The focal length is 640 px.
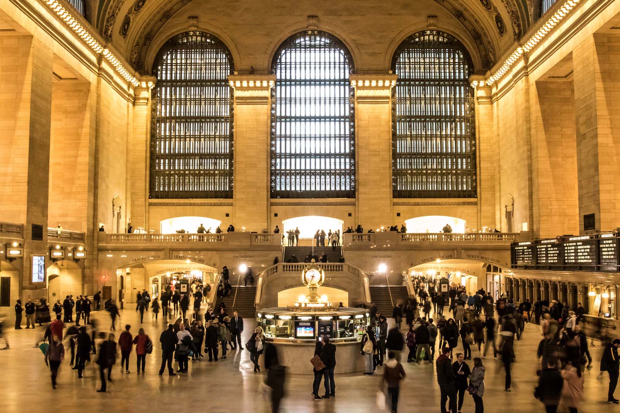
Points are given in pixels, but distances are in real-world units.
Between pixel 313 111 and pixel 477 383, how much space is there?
31.8 m

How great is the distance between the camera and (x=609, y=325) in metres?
21.1

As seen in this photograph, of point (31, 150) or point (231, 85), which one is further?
point (231, 85)

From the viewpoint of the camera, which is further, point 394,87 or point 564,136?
point 394,87

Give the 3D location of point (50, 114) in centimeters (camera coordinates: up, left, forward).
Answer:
(429, 1206, 2983)

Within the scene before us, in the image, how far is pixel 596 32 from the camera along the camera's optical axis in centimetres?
2567

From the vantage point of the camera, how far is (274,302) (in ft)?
98.0

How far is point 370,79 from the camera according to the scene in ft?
129

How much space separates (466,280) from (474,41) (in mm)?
14972

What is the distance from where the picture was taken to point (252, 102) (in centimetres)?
3959

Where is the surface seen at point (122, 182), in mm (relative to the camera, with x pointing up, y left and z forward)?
(1444, 11083, 37906)

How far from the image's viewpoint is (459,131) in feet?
132

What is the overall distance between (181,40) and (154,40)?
1.71 m

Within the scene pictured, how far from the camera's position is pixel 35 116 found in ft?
86.5

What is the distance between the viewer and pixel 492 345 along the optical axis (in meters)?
18.7

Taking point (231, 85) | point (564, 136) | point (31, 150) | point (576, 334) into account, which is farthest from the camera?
point (231, 85)

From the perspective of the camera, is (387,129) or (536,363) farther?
(387,129)

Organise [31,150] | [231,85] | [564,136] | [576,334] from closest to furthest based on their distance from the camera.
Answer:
[576,334] → [31,150] → [564,136] → [231,85]

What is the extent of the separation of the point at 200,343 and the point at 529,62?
24397 millimetres

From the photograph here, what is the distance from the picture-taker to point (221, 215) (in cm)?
3953

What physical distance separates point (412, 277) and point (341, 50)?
15473 mm

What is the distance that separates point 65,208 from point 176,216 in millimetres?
8520

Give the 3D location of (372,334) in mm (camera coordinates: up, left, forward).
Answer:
(-2917, -1436, 14617)
